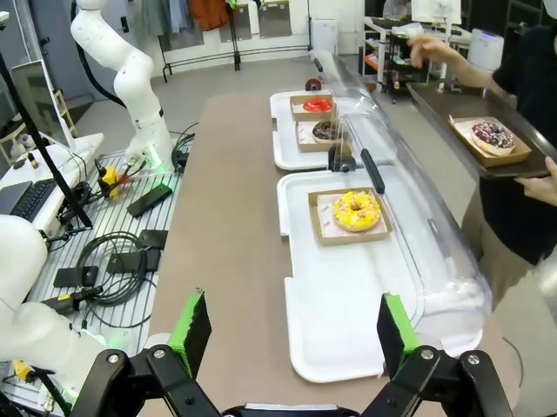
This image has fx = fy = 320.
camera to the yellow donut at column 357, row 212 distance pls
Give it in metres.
About 0.596 metres.
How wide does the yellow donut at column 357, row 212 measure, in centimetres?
Looks like 9.1 centimetres.
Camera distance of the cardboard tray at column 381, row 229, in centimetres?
58.4 centimetres.
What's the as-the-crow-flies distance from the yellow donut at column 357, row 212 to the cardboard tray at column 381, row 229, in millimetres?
It's about 58 millimetres.
